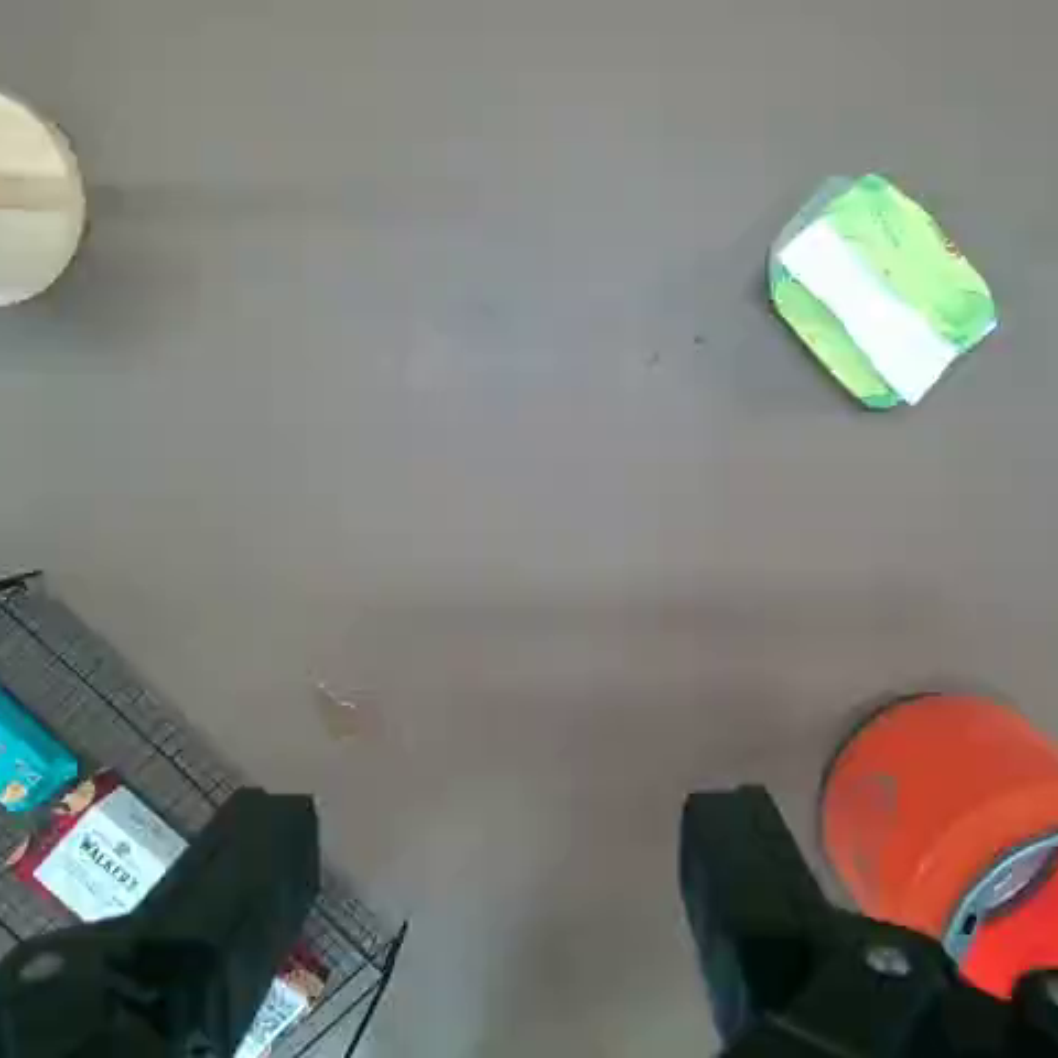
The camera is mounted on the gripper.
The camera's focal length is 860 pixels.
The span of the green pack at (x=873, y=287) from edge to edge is 141 millimetres.
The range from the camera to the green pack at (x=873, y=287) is 552 millimetres.
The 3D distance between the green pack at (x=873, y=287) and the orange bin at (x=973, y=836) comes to 340 millimetres.
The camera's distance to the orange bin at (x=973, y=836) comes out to 467 millimetres.
